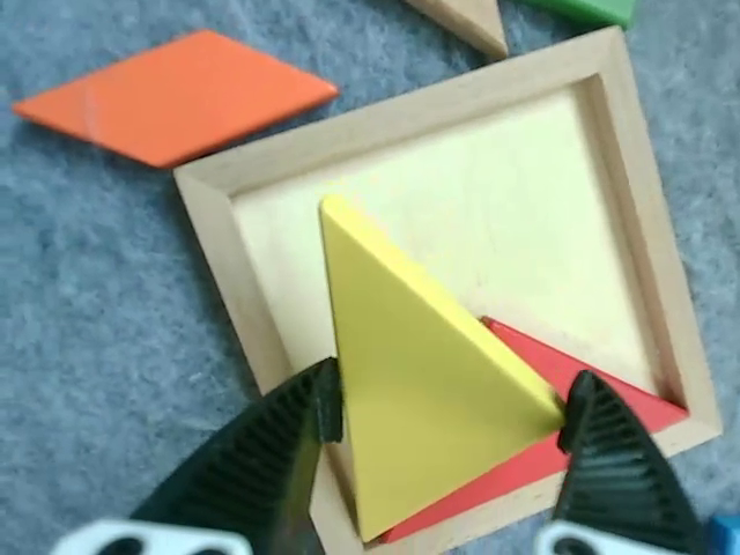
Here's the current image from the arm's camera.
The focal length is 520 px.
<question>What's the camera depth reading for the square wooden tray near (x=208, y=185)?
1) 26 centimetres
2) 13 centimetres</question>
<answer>2</answer>
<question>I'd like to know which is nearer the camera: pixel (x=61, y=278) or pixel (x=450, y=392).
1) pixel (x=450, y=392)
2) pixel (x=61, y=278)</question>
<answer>1</answer>
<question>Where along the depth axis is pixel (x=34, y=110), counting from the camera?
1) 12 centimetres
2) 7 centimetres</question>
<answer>1</answer>
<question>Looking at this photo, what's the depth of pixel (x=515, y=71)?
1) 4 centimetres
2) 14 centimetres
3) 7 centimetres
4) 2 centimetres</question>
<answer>2</answer>
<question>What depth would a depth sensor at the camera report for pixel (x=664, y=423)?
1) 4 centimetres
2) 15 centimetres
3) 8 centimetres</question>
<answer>2</answer>
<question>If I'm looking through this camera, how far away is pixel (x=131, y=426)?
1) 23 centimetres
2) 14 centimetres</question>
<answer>2</answer>
